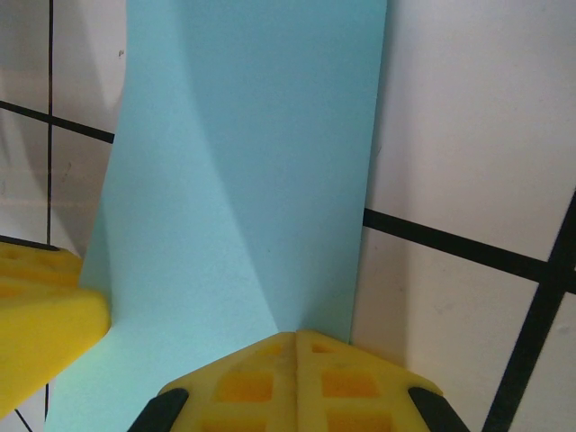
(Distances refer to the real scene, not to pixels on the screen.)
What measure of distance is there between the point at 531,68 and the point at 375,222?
3.9cm

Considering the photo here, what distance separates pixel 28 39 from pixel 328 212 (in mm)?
182

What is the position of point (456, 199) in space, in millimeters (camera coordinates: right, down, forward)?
(33, -4, 69)

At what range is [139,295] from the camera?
13.6 centimetres

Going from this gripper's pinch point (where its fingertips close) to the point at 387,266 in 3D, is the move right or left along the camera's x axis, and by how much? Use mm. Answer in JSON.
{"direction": "right", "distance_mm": 20}

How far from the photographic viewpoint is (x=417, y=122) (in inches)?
2.83

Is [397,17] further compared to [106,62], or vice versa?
[106,62]

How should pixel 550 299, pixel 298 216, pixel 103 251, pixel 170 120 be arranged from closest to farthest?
pixel 550 299 → pixel 298 216 → pixel 170 120 → pixel 103 251

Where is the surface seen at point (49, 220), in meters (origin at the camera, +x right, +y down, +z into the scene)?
(-0.121, 0.001, 0.179)

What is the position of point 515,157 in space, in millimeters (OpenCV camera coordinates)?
(41, -11, 63)

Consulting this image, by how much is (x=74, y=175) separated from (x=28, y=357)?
0.09 metres

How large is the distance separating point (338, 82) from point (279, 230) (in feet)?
0.13

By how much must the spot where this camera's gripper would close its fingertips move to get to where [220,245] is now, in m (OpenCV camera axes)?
(-0.022, -0.027, 0.014)

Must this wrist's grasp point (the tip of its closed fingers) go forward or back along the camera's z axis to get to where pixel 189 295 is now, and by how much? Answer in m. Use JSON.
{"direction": "forward", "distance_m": 0.025}

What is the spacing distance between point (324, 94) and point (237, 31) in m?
0.03

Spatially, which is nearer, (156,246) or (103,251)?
(156,246)

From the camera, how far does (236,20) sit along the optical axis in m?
0.10

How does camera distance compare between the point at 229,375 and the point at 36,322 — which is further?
the point at 36,322

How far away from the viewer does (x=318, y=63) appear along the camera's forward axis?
3.25 inches

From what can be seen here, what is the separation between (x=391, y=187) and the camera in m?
0.08

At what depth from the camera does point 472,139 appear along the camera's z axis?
0.07 meters

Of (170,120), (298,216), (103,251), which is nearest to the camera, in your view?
(298,216)

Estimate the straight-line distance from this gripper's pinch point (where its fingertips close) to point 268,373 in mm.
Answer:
24

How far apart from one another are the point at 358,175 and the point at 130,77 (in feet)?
0.31

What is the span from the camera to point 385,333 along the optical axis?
81 mm

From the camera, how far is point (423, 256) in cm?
7.4

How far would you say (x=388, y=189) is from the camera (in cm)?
7.7
